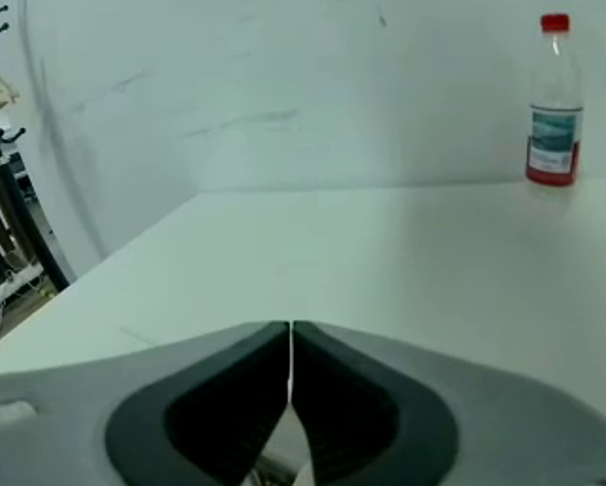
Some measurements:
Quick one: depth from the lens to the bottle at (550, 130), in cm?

It's 24.3 centimeters away.

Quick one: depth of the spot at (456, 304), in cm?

It's 24.8 centimeters away.

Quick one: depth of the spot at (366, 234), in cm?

It's 36.6 centimeters away.

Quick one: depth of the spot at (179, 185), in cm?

It's 63.4 centimeters away.

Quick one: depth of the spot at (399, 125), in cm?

It's 39.4 centimeters away.

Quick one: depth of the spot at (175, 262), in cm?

It's 39.7 centimeters away.

